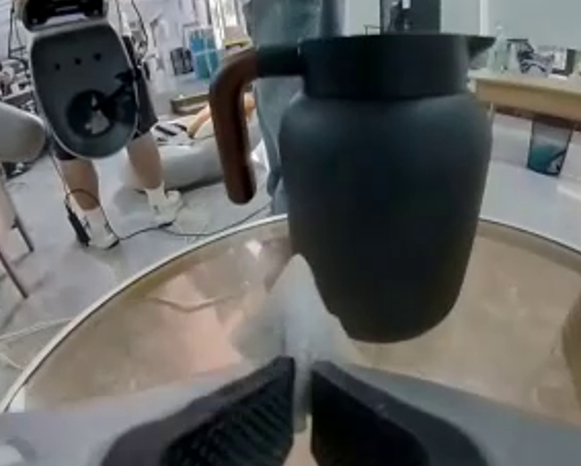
The teapot at x=386, y=183 and the spot at x=362, y=13 are 166.7 inches apart.
The spot at x=274, y=33 and the spot at x=187, y=243 are 34.8 inches apart.
The spot at x=142, y=177 and the spot at x=161, y=198 are 5.3 inches apart.
The spot at x=465, y=146 and the spot at x=70, y=179 are 51.2 inches apart.
Between the spot at x=187, y=243 and the teapot at x=386, y=183, the one closer to the camera is the teapot at x=386, y=183.
